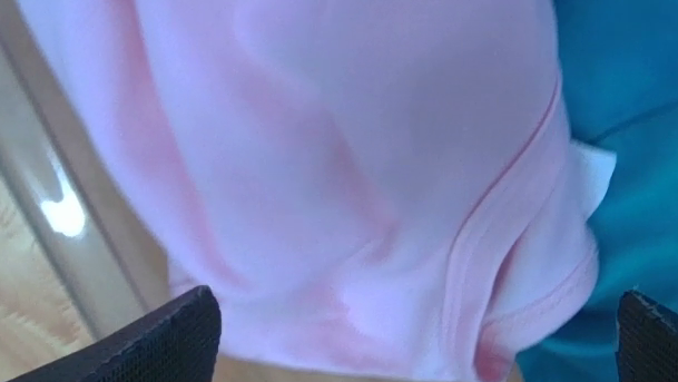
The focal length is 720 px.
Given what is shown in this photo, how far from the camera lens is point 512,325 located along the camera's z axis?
194 millimetres

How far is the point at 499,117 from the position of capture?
0.16 meters

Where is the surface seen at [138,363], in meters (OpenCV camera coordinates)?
(-0.030, 0.026, 0.111)

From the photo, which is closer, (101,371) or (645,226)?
(101,371)

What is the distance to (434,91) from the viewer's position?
161 mm

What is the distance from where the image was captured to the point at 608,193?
17.6 cm

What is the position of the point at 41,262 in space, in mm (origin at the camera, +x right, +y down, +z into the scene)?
(-120, 30, 309)

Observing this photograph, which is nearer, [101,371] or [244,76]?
[101,371]

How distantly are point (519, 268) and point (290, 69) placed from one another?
76 mm

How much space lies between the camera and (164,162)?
0.20 metres

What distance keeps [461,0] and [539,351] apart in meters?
0.12

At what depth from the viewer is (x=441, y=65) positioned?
15.7cm

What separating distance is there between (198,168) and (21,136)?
0.14 metres

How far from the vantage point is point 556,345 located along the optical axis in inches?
8.13

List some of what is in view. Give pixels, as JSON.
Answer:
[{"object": "pink shirt", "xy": [333, 59]}]

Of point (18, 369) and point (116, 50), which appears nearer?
point (116, 50)

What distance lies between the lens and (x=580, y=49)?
16.3cm

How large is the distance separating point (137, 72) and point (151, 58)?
1.5 cm
